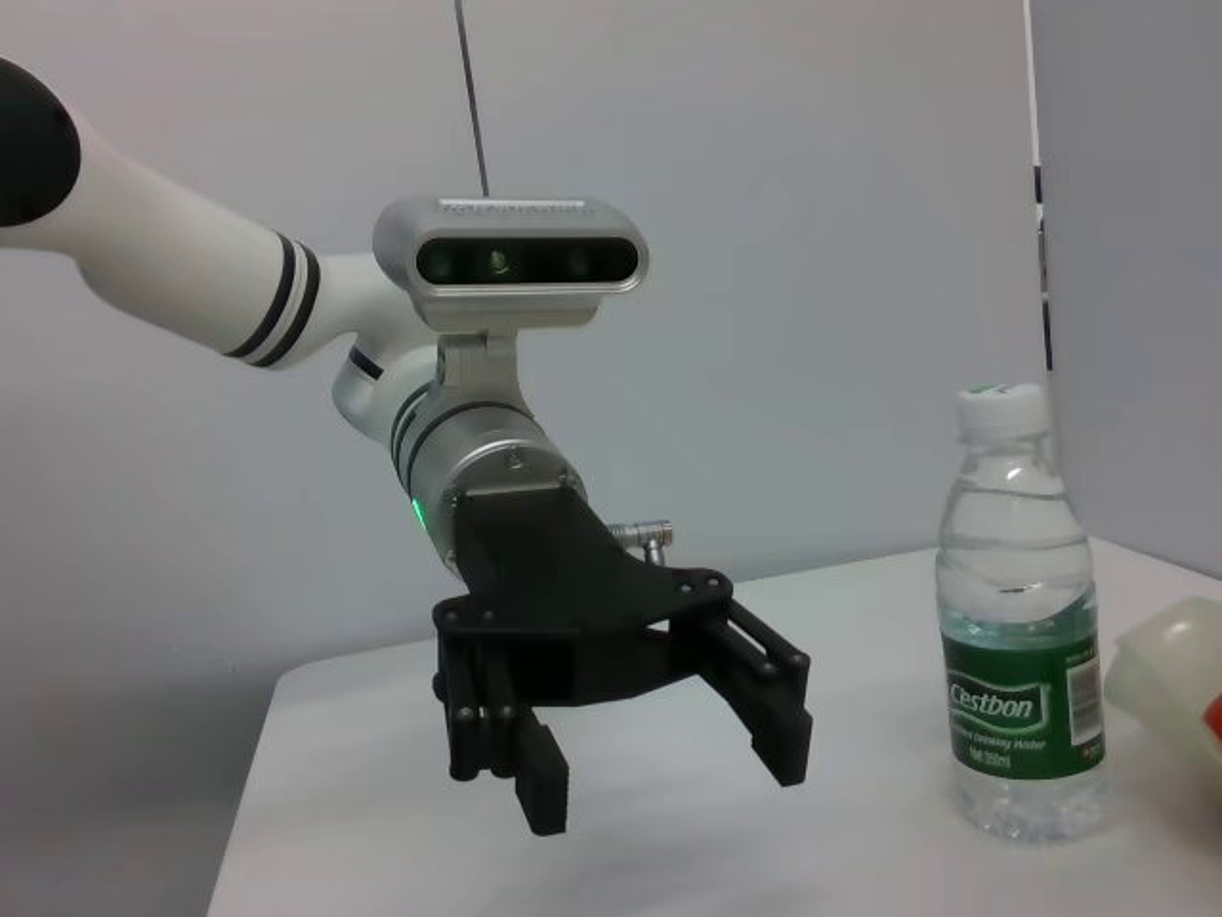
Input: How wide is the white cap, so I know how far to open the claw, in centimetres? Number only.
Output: 2.1
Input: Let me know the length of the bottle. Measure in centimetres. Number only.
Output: 17.9
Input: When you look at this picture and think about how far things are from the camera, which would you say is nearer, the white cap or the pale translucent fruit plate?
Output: white cap
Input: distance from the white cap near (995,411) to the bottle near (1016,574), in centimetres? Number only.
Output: 6.2
